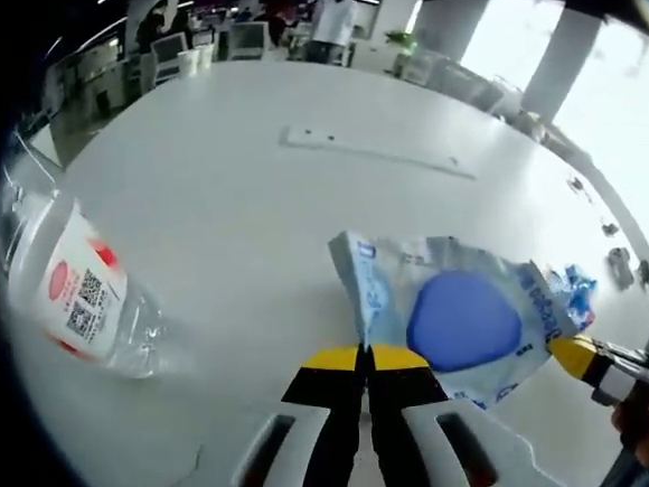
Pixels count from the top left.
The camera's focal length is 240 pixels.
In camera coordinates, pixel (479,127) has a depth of 52 cm.
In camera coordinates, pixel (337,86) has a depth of 47 cm.
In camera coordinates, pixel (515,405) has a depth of 11 cm.
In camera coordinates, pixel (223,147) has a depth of 26 cm.
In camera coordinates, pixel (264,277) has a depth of 17 cm.
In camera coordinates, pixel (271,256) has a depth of 18 cm.
